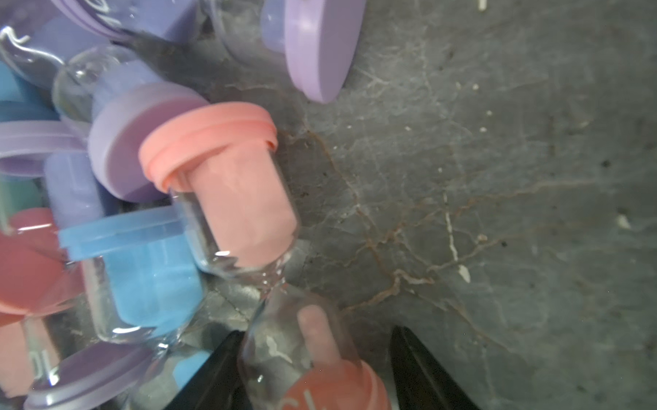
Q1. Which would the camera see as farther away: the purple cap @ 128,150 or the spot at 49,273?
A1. spot at 49,273

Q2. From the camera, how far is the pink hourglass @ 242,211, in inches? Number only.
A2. 2.9

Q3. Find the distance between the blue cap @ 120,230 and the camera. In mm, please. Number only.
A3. 78

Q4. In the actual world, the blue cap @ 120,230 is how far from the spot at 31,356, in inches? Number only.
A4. 2.5

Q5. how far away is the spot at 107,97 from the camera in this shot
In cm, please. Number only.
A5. 7.9

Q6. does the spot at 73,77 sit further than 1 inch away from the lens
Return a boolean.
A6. true

